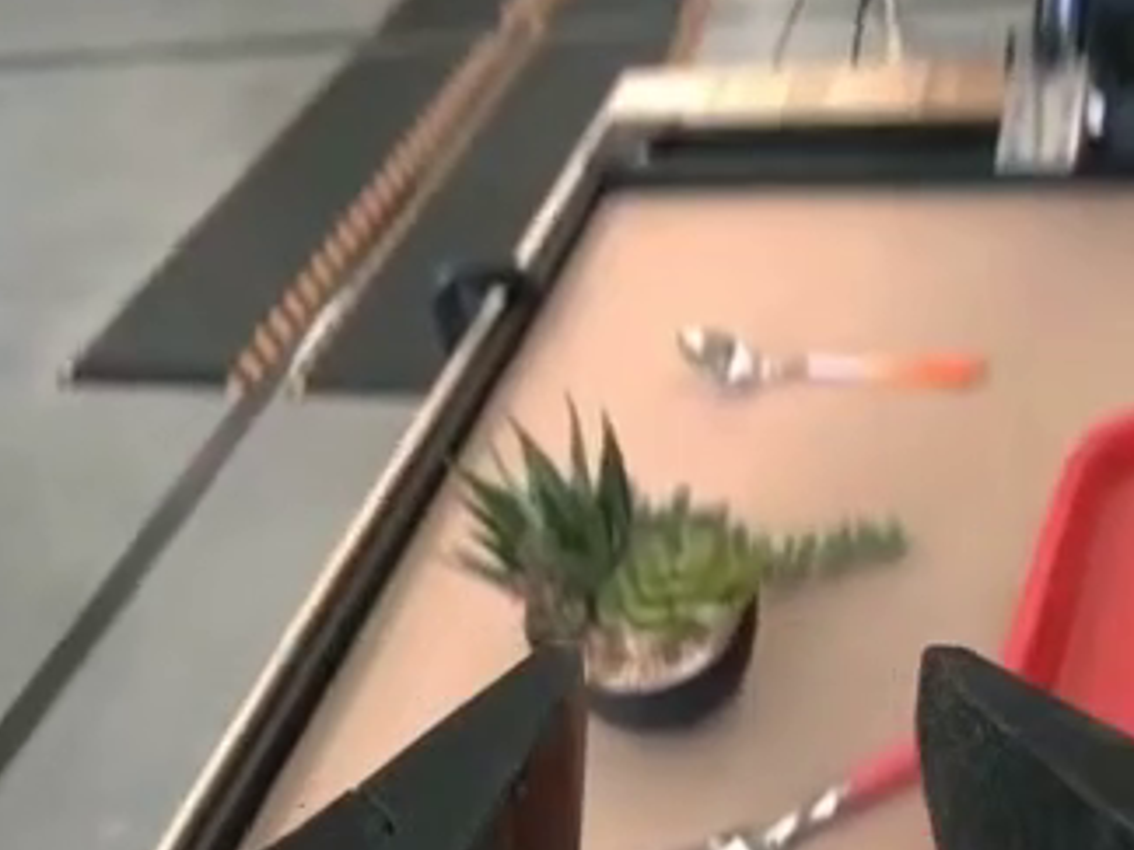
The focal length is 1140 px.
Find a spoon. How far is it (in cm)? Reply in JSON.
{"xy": [817, 365], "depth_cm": 67.2}
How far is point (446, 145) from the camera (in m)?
2.837
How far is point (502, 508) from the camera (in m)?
0.496
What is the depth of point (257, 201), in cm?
285.1
